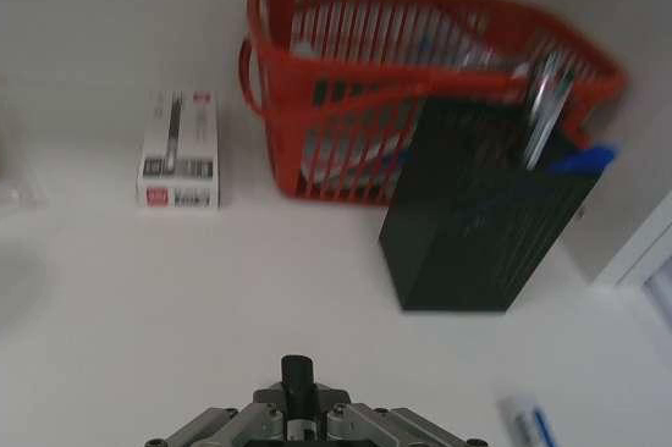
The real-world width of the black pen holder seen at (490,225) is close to 3.8in.
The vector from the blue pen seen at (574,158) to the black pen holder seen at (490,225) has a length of 2.0in.
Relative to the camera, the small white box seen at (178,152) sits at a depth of 13.8in.
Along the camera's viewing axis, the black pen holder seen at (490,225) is 10.0in out.
